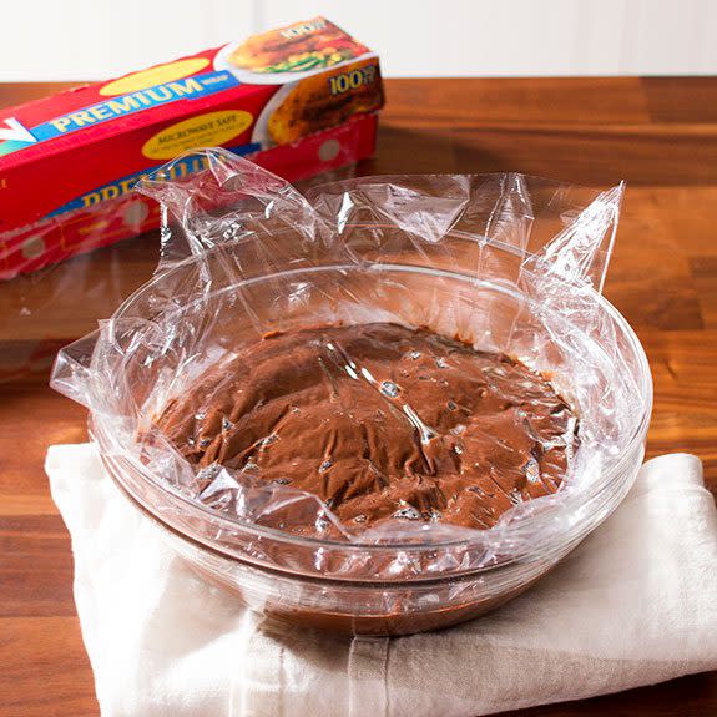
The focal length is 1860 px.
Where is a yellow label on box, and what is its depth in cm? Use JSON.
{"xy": [197, 134], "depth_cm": 102.8}
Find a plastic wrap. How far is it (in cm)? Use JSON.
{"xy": [367, 274], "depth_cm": 91.8}
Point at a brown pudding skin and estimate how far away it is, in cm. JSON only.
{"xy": [378, 424], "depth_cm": 81.5}
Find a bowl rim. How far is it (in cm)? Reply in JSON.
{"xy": [375, 548], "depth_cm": 71.0}
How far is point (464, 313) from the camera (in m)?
0.91
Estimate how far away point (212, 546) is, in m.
0.74
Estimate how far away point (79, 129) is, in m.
1.00
